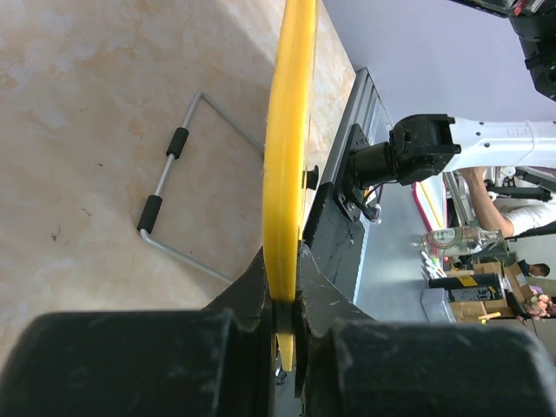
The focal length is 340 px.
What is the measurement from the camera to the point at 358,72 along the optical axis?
745 mm

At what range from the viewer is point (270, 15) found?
0.443 m

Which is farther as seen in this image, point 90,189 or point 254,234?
point 254,234

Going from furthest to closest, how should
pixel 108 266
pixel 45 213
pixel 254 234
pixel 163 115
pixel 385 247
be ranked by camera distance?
pixel 385 247 → pixel 254 234 → pixel 163 115 → pixel 108 266 → pixel 45 213

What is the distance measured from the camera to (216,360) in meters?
0.033

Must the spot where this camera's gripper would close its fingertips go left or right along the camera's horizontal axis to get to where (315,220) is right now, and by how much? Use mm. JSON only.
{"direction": "right", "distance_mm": 42}

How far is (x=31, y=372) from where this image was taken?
0.031 m

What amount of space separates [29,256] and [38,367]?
183 mm

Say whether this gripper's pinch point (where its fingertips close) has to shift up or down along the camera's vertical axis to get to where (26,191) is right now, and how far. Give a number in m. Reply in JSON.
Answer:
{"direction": "up", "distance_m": 0.029}

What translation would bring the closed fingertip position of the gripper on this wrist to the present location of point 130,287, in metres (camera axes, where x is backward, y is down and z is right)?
(-0.070, 0.032, -0.099)

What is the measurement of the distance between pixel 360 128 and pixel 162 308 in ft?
1.687

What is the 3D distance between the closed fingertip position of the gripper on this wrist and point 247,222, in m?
0.179

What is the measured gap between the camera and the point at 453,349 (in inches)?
1.24

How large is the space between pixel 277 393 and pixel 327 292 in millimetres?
33

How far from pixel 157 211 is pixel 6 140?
0.305ft

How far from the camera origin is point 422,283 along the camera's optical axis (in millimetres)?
781

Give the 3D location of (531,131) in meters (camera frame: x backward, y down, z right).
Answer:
(-0.454, -0.105, 0.337)

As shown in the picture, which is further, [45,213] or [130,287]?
[130,287]

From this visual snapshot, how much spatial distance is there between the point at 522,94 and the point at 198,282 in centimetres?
78.7

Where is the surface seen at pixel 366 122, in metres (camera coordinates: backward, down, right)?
(-0.670, -0.172, 0.166)

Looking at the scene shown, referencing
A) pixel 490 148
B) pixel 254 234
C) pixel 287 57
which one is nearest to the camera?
pixel 287 57

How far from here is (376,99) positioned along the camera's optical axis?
2.501 feet

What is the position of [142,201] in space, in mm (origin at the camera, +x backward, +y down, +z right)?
(-238, -5, -98)

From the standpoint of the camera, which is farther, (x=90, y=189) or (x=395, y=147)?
(x=395, y=147)

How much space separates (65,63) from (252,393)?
9.32 inches

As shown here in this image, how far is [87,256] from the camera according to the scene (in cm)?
20.1

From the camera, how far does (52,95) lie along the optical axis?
202mm
